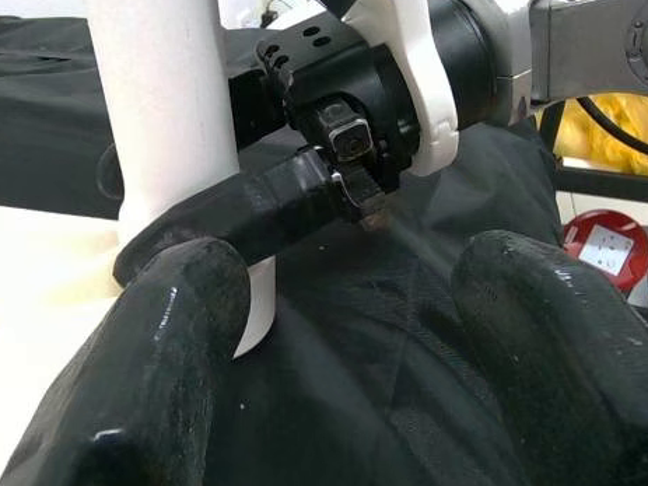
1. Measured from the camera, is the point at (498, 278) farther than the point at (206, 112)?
No
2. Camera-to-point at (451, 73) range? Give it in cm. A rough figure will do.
18
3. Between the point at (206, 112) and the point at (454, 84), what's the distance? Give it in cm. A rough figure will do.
8
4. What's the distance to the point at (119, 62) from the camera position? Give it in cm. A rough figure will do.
14
